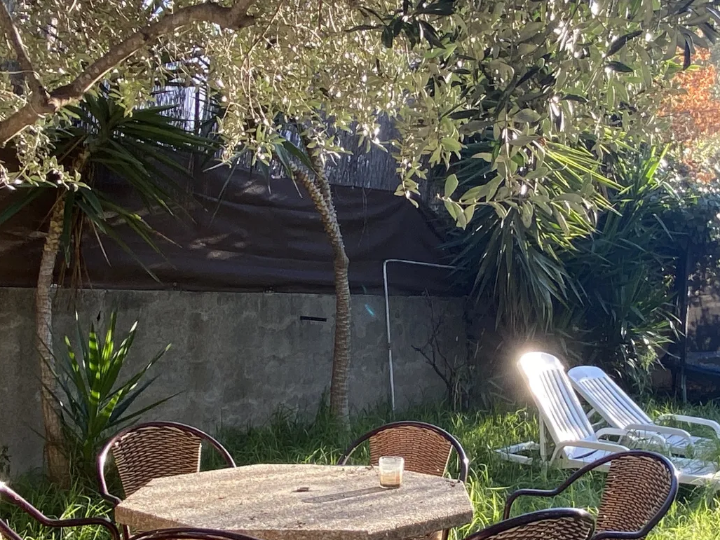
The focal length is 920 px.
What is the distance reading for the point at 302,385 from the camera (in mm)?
6487

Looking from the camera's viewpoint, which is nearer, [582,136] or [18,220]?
[582,136]

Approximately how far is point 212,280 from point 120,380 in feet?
2.77

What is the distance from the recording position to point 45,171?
4397mm

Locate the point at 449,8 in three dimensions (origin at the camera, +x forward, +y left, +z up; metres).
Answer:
(2.36, -0.23, 0.65)

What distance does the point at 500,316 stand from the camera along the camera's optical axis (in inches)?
297

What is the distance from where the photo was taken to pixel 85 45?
3.85 metres

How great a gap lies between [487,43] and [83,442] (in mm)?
2931

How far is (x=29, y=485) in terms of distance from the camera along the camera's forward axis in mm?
4599

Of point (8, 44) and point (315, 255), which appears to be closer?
point (8, 44)

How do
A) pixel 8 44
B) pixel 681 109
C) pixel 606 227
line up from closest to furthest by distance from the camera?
pixel 8 44 < pixel 606 227 < pixel 681 109

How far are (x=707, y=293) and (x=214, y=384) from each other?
5293mm

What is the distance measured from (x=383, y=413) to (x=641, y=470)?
387cm

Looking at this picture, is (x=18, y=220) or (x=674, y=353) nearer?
(x=18, y=220)

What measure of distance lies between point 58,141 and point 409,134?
217 cm

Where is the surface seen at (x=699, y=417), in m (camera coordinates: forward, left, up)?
(6.69, -2.56, -1.11)

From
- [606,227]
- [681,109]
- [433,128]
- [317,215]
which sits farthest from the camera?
[681,109]

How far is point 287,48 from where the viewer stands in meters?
3.66

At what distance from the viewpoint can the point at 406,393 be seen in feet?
24.5

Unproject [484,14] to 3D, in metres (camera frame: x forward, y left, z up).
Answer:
(2.48, -0.33, 0.67)

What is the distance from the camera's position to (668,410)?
7757mm

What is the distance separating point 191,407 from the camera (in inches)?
225

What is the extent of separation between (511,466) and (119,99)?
3.27m
